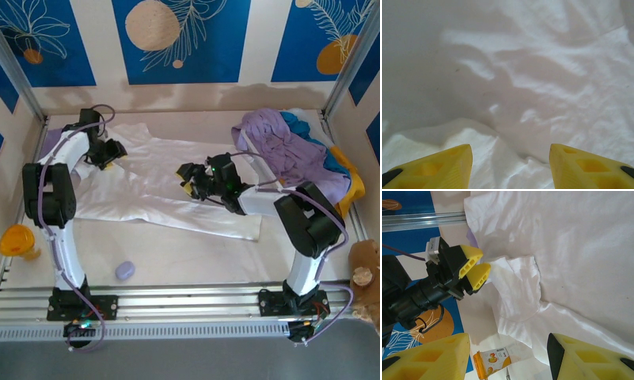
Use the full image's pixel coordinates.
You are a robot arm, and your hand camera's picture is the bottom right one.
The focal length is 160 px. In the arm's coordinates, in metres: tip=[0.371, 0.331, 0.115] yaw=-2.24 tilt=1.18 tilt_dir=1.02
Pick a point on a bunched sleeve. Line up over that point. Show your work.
Bunched sleeve: pixel (518, 285)
Where the gripper would land: (621, 301)
Error right in the image: about -0.184 m
Error up in the image: about -0.095 m, after correcting for the viewing angle (in raw pixels, the point is above the landing spot)
Image right, in the arm's axes = (cos(yaw), sin(yaw)) = (cos(-2.24), sin(-2.24)) = (-0.620, -0.784)
Image up, in the arm's axes = (-sin(yaw), cos(yaw)) = (0.784, -0.620)
Move = error right * image right + error up * image up = -0.184 * (-0.620, -0.784) + (-0.095) * (0.784, -0.620) = (0.040, 0.203) m
New position = tip + move = (0.371, 0.331) + (0.040, 0.203) = (0.411, 0.534) m
Length of the move = sqrt(0.040^2 + 0.203^2) = 0.207 m
Lined up before the move (within 0.02 m)? 0.207 >= 0.02, so no
